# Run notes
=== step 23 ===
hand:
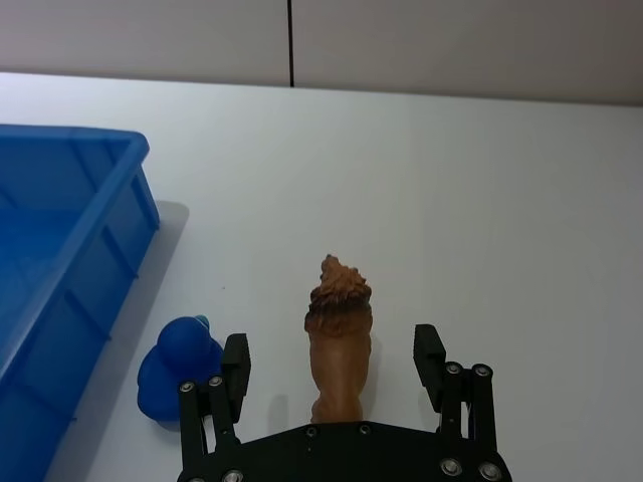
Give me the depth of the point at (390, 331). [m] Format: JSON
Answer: {"answer_m": 0.252}
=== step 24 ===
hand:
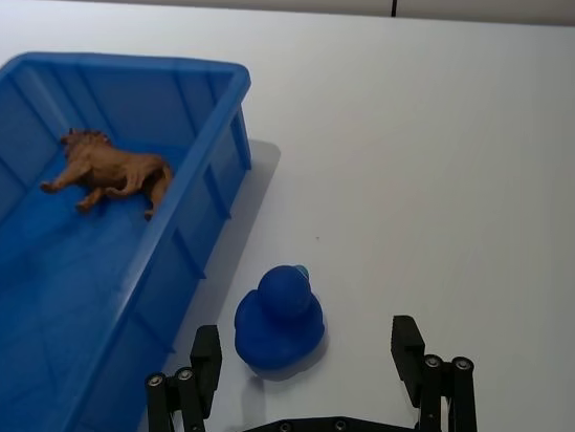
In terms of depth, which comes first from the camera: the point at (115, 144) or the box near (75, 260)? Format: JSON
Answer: {"answer": "box near (75, 260)"}
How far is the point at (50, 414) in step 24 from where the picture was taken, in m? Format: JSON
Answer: {"answer_m": 0.144}
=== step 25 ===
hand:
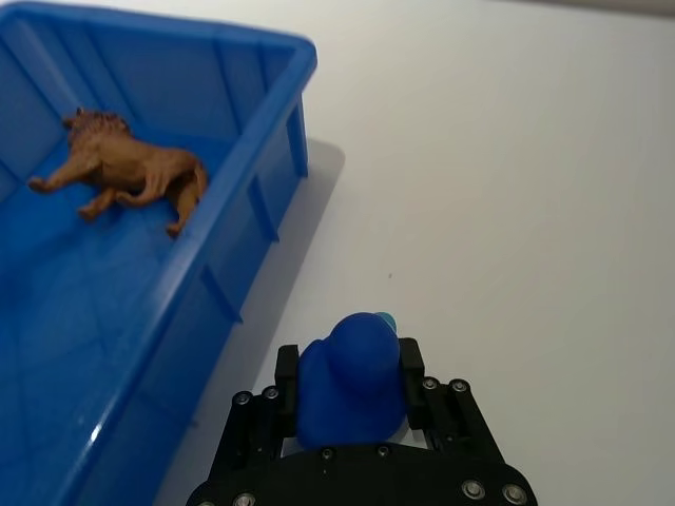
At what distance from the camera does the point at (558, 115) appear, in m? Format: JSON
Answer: {"answer_m": 0.267}
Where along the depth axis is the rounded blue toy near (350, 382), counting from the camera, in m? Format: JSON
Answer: {"answer_m": 0.148}
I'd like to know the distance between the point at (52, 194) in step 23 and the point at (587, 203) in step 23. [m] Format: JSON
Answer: {"answer_m": 0.435}
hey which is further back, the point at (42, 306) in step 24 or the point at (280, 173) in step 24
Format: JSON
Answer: {"answer": "point at (280, 173) in step 24"}
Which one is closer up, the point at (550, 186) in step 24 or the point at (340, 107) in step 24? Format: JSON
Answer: {"answer": "point at (550, 186) in step 24"}
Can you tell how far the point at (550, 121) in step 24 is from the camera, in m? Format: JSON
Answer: {"answer_m": 0.313}
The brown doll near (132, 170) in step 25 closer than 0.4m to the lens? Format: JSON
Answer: {"answer": true}
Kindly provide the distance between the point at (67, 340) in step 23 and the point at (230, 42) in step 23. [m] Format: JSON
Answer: {"answer_m": 0.362}
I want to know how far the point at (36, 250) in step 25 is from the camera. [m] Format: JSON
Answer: {"answer_m": 0.218}
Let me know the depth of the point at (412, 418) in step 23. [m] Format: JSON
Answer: {"answer_m": 0.217}
